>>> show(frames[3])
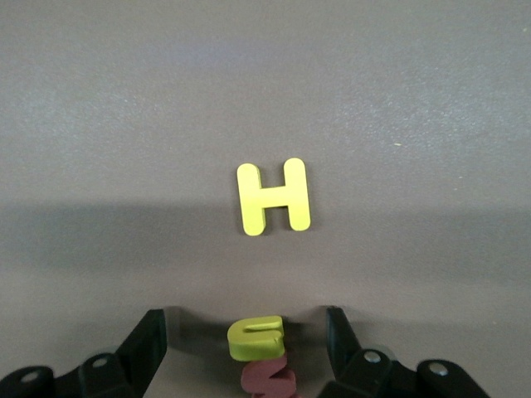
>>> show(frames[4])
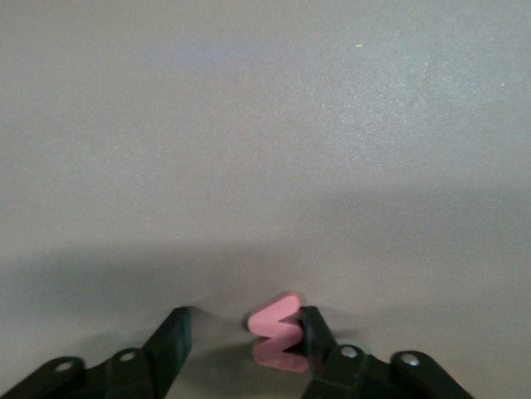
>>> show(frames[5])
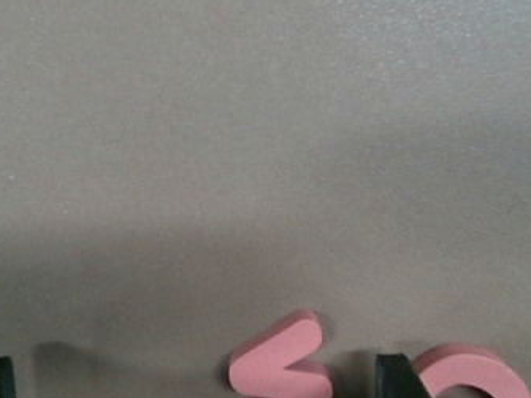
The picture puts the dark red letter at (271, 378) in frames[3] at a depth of 145 mm.
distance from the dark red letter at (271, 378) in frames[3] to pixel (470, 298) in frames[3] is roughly 100 mm
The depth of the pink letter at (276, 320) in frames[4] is 148 mm.
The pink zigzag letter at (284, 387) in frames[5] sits 157 mm from the camera.
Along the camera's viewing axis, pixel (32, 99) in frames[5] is 151 mm out.
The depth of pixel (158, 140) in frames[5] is 154 mm.
